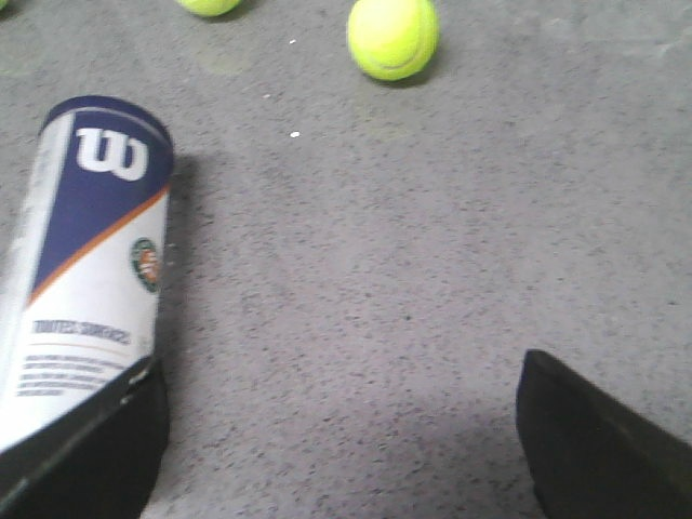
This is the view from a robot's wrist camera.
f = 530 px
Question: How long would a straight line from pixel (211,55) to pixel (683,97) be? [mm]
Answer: 364 millimetres

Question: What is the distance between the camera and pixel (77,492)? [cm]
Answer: 8 centimetres

